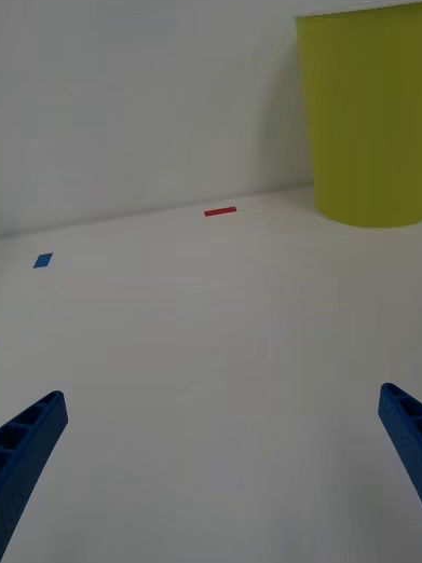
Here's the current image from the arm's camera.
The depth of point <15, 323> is 43.3 cm.
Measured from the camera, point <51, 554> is 21.5 cm away.
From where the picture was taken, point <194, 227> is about 56.9 cm away.
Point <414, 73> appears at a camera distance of 39.0 cm.
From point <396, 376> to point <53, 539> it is 23.1 cm.
